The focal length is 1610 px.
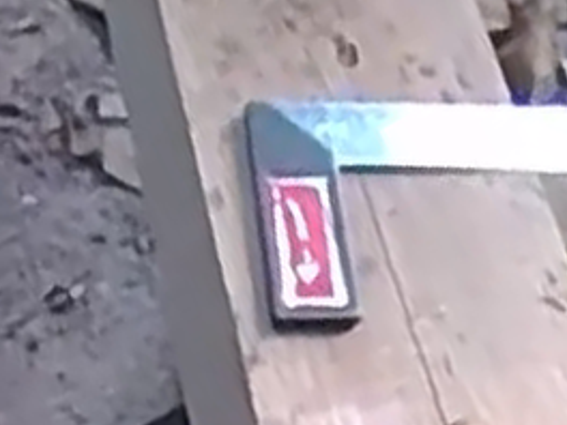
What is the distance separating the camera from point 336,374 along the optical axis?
0.744 meters

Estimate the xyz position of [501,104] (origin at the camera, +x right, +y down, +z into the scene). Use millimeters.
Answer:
(110, -55, 825)

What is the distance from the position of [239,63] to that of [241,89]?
0.054 feet

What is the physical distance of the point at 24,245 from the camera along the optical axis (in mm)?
1190

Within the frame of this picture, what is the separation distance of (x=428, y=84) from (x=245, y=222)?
0.130 metres

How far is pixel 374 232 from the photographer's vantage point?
2.562 ft

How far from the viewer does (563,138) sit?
82.6 centimetres

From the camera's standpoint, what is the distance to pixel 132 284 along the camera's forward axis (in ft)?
3.882

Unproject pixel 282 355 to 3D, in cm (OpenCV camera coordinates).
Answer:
(-0.1, 6.5, 74.2)

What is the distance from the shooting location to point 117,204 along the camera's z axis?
121.0 cm

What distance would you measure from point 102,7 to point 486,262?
58.0 cm

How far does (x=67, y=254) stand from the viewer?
1191mm

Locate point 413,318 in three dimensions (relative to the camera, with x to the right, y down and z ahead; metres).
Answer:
(0.060, 0.049, 0.768)

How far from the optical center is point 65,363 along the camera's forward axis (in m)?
1.151

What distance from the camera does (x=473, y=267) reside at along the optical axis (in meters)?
0.784
